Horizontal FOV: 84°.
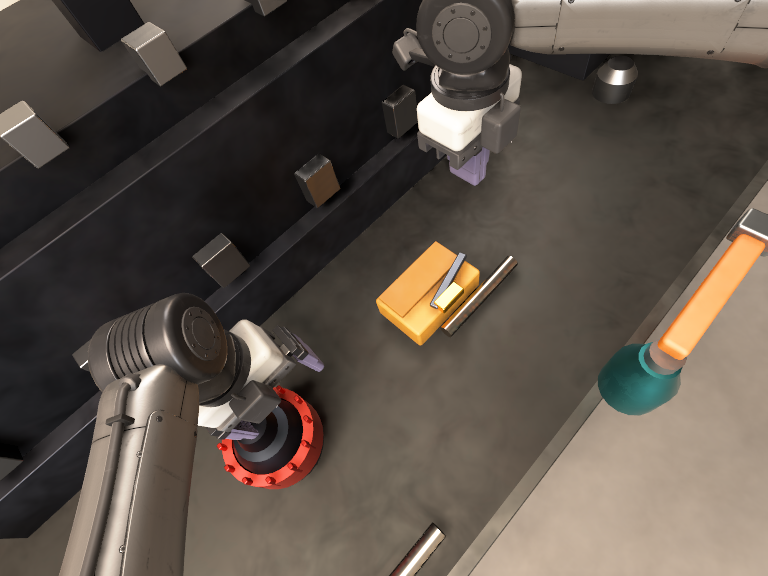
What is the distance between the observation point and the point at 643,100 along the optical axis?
31.69 inches

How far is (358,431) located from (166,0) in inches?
23.44

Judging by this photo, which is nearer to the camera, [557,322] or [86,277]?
[86,277]

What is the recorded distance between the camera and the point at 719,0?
0.852 feet

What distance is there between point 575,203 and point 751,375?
1.101 m

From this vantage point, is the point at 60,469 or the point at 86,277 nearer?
the point at 86,277

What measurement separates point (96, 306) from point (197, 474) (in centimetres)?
27.1

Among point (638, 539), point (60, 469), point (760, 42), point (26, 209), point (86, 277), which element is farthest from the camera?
point (638, 539)

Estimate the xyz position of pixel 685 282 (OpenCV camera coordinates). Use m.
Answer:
(0.442, -0.008, 0.619)

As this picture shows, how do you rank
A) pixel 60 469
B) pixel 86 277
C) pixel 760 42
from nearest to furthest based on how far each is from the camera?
pixel 760 42, pixel 86 277, pixel 60 469

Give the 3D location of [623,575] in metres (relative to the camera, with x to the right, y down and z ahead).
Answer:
(0.642, 0.770, 1.133)

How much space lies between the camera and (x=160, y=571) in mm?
232

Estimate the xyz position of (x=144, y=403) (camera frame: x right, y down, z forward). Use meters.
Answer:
(-0.154, 0.074, 0.272)

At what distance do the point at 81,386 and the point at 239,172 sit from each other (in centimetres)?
34.4

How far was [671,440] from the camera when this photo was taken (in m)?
1.268

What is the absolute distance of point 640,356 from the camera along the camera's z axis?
47.7cm

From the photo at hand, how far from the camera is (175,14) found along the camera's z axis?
1.594 feet

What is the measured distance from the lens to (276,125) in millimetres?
535

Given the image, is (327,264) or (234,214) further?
(327,264)

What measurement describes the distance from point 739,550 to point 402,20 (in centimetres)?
150.4

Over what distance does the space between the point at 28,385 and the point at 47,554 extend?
0.875 feet

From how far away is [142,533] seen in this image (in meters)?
0.232

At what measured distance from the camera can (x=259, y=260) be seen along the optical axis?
0.637 meters
